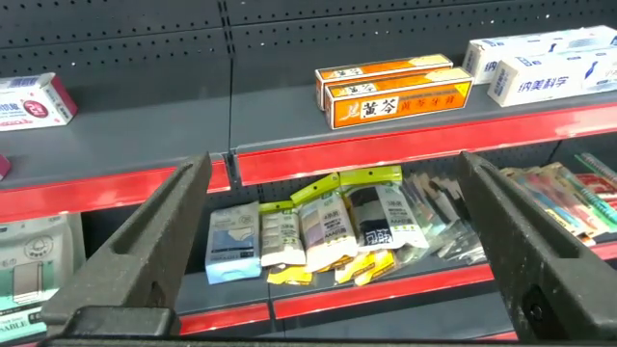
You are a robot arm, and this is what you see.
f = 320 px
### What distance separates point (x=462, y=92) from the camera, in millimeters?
approximately 426 mm

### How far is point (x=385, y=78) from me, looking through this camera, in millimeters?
approximately 432 mm

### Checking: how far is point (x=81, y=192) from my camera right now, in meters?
approximately 0.38 m

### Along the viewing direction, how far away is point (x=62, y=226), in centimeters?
approximately 70 cm

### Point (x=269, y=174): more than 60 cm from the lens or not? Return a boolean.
false

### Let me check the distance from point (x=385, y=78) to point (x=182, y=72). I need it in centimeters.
approximately 35 cm

